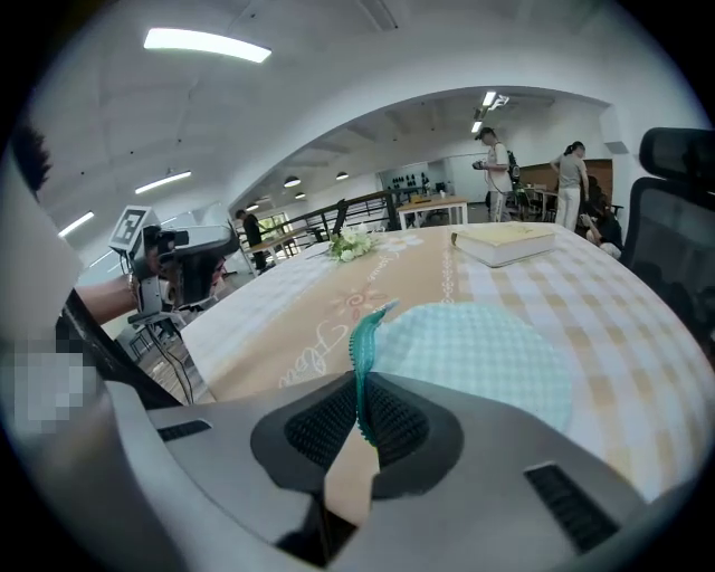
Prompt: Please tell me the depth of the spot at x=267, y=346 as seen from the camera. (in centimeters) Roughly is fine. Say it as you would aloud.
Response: twenty-five centimetres

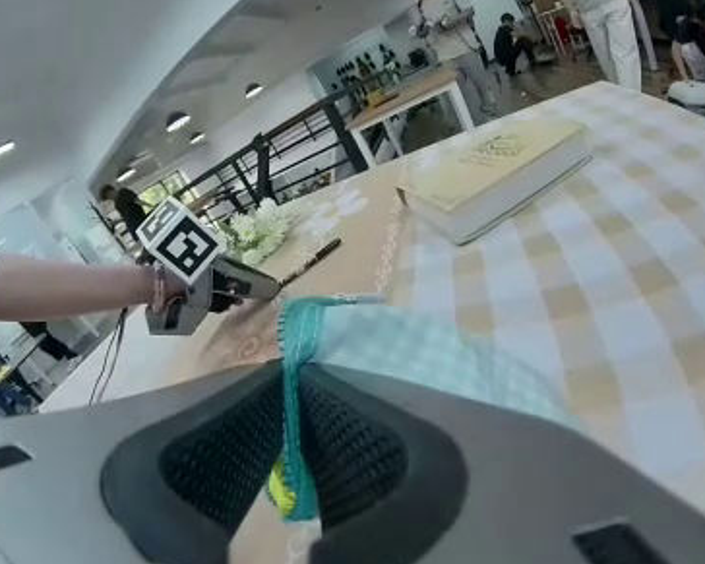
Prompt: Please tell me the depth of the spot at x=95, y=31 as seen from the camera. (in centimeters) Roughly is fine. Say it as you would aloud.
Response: one hundred eighty-two centimetres

